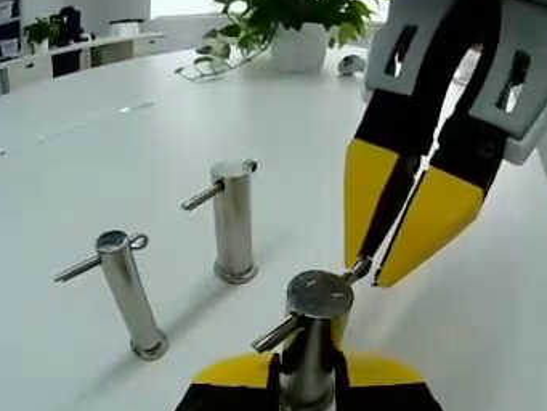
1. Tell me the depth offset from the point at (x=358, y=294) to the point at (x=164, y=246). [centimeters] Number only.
2.9
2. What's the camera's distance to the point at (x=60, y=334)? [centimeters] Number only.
14.3
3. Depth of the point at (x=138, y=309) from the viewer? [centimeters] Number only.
12.6
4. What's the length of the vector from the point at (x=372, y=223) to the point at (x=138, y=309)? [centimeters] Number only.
9.7
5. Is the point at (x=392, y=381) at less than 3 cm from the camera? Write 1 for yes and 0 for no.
0
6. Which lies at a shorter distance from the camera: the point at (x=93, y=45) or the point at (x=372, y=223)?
point at (x=372, y=223)
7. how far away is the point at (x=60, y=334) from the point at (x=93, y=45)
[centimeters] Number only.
322.7
